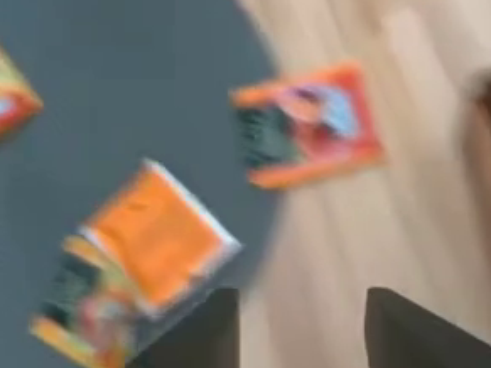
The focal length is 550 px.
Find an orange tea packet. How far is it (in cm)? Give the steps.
Location: (156, 230)
Opposite edges: (123, 269), (196, 201)
Size in pixels = √((196 − 123)² + (269 − 201)²) = 100 px
Physical size ≈ 5.9 cm
Depth = focal length × physical size / size in pixels = 550 × 5.9 / 100 = 32.5 cm
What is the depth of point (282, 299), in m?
0.303
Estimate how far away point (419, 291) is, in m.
0.288
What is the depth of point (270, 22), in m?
0.354
